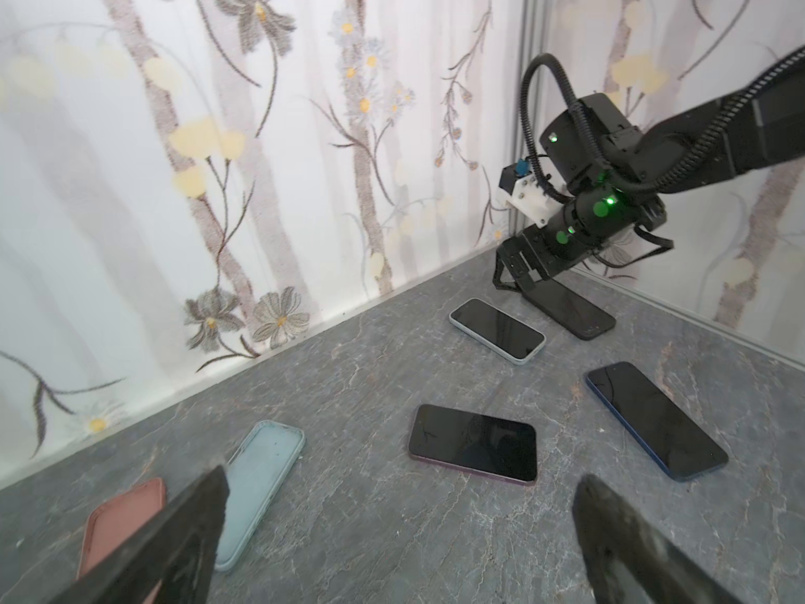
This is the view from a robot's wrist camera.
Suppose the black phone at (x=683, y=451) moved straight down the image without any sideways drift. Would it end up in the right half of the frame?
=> yes
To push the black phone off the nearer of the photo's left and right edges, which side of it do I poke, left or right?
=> left
